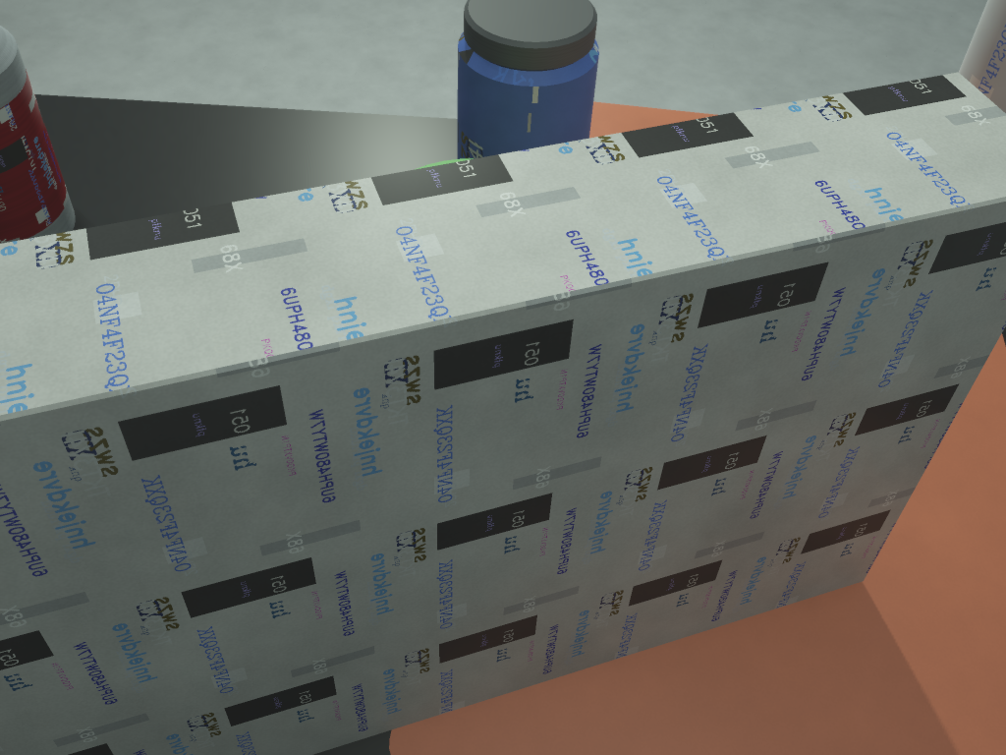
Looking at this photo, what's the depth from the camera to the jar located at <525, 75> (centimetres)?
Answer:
48.6
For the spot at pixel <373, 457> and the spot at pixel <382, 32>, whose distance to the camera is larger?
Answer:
spot at pixel <382, 32>
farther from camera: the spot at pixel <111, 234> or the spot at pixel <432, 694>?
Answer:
spot at pixel <432, 694>
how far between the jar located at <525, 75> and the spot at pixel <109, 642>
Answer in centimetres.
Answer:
32.3
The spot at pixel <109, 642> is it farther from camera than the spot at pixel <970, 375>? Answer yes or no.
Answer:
no
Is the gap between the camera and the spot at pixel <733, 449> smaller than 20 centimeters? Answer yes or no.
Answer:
no
